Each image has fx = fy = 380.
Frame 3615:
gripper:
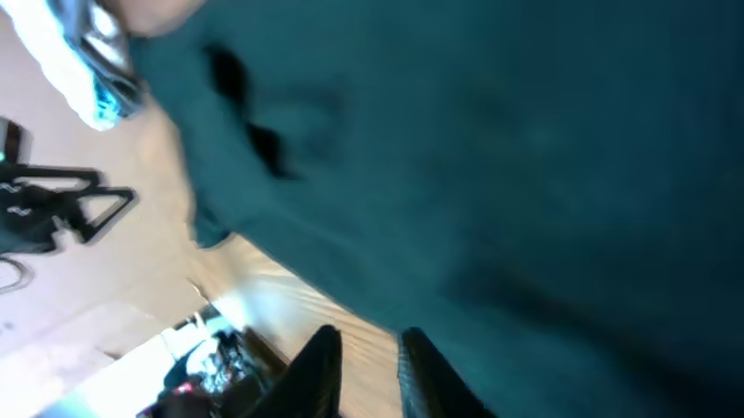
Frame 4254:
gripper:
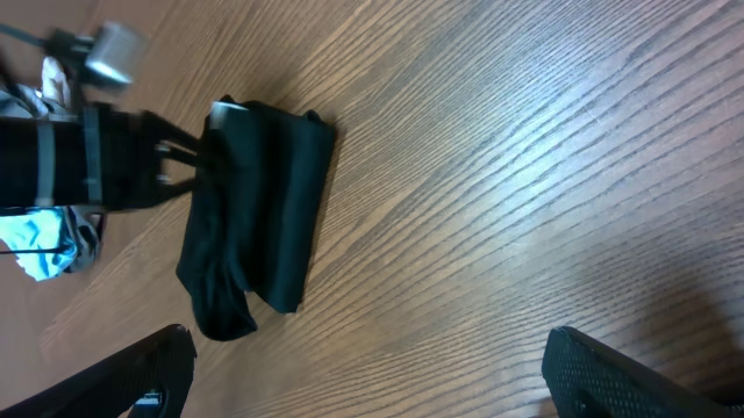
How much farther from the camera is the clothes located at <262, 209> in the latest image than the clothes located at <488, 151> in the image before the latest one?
27.2 centimeters

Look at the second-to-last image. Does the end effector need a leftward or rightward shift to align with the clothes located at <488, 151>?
right

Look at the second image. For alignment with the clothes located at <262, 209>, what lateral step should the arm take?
left 10.9 centimeters

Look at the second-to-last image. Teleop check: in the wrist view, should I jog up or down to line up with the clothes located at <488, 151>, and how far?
up 4.1 centimeters

